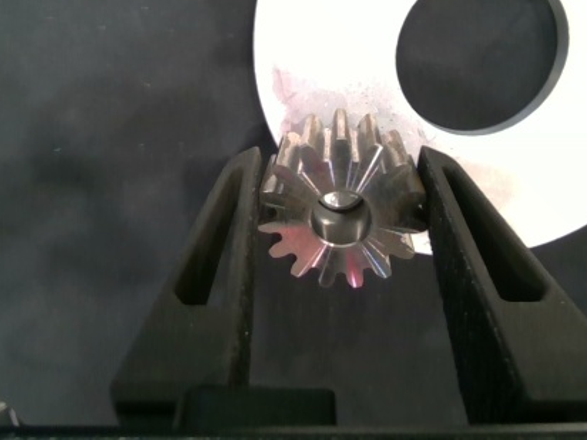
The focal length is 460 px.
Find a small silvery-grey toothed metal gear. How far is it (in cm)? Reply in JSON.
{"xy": [341, 188], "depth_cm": 10.8}
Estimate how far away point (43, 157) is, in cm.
17.0
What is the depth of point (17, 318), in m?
0.198
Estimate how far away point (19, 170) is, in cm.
17.3
